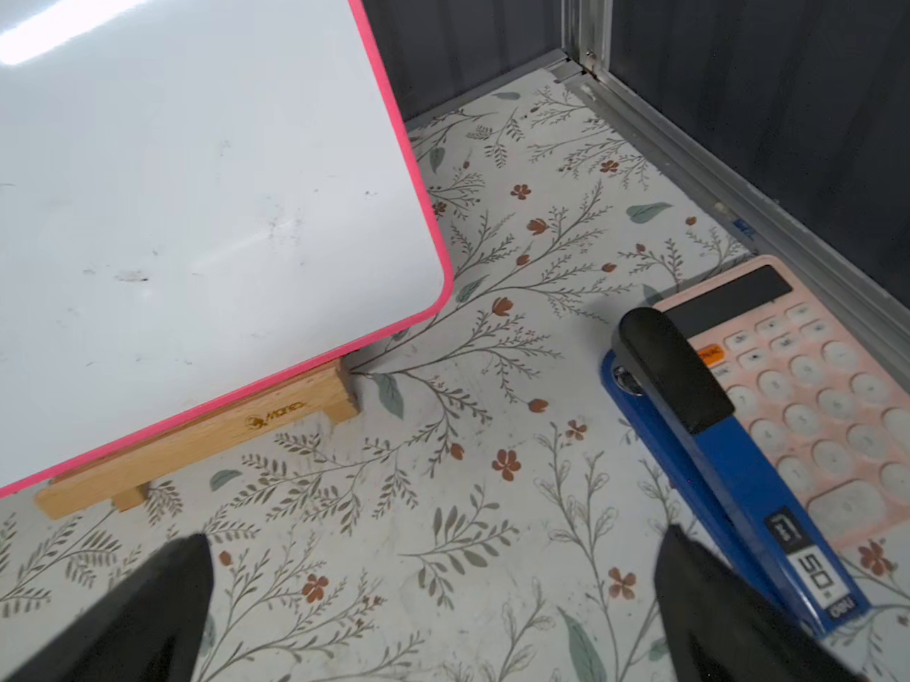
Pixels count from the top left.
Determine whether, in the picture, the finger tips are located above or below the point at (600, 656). Above
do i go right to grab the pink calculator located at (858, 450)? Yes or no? Yes
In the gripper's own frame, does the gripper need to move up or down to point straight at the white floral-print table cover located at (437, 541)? Down
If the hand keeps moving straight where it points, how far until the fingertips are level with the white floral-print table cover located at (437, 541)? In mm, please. 121 mm
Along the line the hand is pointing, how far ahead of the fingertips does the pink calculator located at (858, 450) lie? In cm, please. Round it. 12 cm
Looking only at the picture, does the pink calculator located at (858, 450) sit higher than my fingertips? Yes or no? Yes
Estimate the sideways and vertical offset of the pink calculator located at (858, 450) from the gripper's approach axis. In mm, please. Right by 208 mm; down by 84 mm
